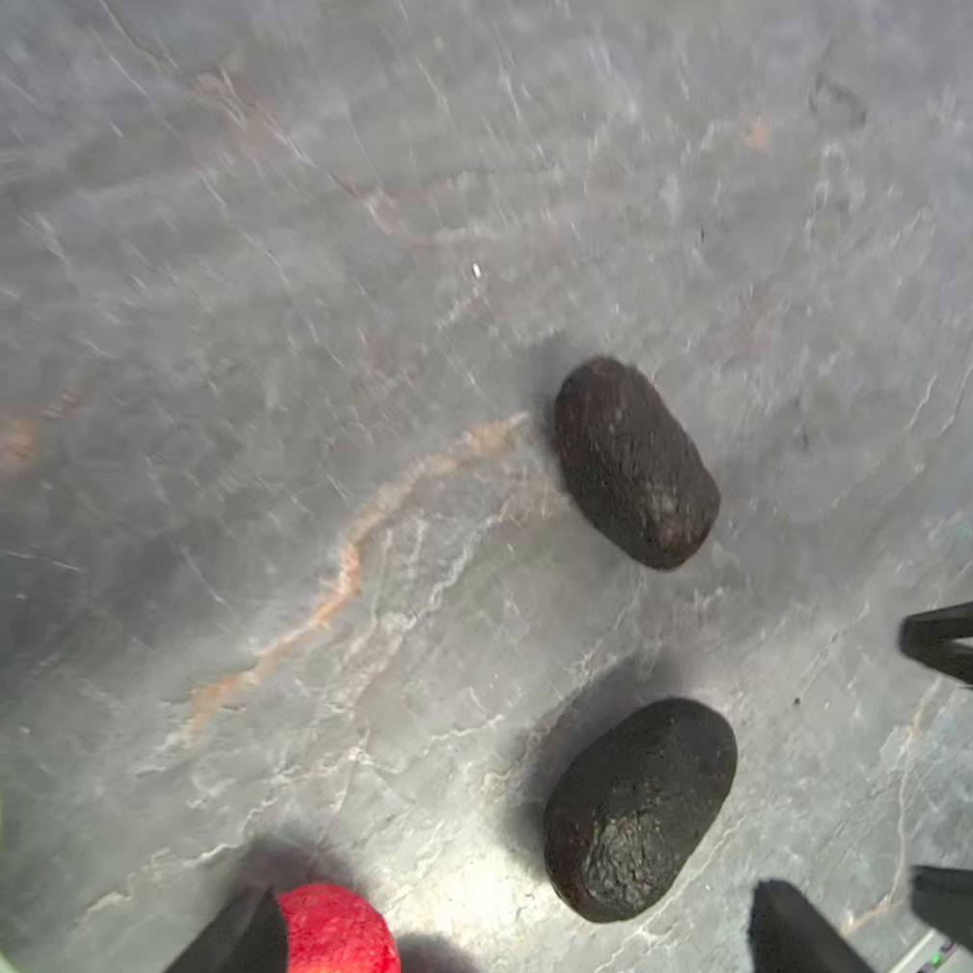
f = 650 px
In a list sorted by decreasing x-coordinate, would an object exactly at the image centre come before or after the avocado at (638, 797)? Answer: after
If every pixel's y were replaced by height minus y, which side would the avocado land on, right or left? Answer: right
